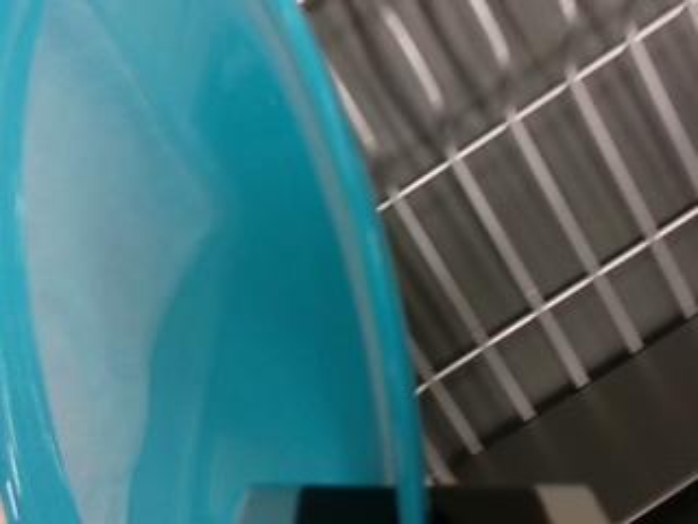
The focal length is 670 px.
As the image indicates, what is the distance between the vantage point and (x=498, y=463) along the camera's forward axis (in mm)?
308

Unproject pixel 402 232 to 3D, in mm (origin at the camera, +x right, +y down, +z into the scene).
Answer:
(20, -14, 320)

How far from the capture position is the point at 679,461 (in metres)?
0.24

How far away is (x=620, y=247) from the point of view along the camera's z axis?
0.32 metres

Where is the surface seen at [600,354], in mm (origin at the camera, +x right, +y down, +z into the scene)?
(117, 45, 327)

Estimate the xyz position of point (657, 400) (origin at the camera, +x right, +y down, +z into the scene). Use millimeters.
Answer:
(128, 60, 288)

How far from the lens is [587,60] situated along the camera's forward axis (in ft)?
1.01

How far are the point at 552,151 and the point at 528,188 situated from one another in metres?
0.02

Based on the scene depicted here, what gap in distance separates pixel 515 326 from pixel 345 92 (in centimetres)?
13.8

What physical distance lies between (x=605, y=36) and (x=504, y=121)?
58 mm

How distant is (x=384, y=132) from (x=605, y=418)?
16.3 cm

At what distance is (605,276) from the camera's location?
32.3 cm

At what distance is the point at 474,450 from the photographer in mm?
330

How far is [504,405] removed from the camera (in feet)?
1.10

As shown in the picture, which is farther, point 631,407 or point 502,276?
point 502,276

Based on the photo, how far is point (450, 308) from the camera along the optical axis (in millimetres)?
328

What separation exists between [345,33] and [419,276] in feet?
0.39

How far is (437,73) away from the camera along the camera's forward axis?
30.9 centimetres

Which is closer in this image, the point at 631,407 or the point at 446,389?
the point at 631,407

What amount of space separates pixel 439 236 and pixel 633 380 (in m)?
0.11
